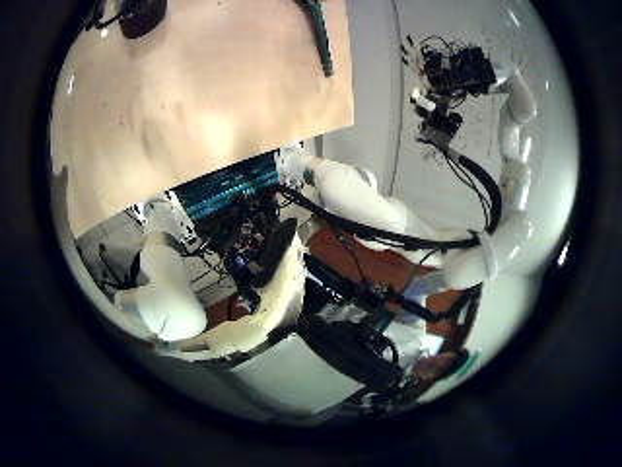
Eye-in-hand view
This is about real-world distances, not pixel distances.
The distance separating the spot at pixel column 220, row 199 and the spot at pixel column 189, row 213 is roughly 10.7 centimetres.
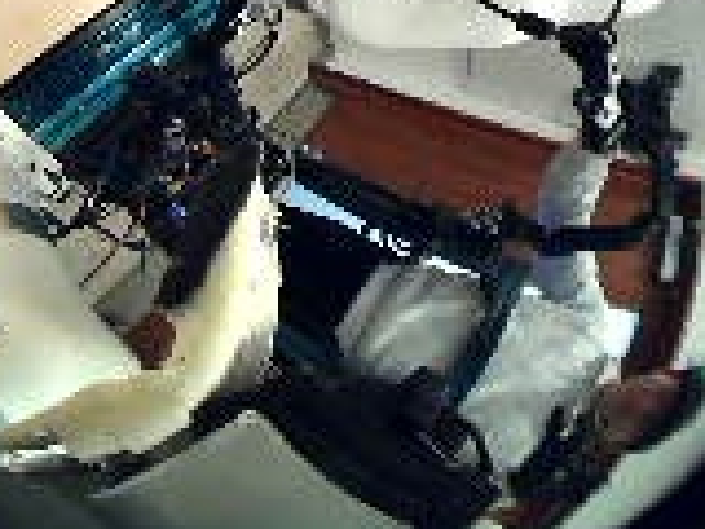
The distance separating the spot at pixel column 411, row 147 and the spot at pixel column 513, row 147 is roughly 46.3 centimetres.
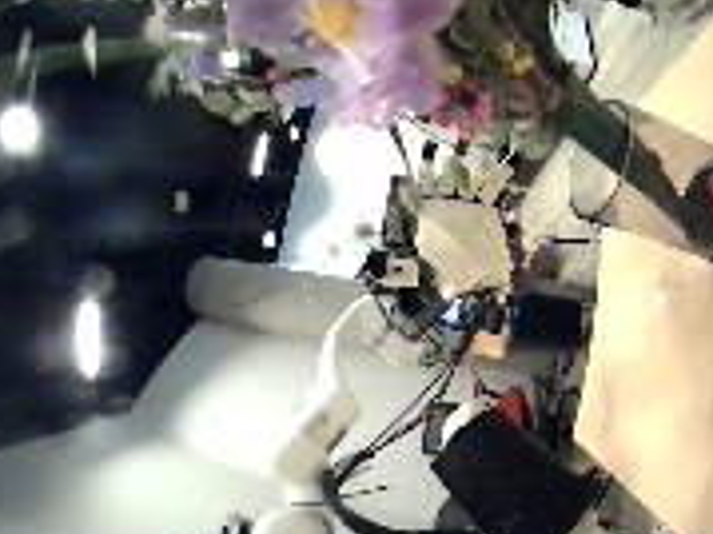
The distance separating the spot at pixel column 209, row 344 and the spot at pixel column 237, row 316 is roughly 44.2 centimetres.
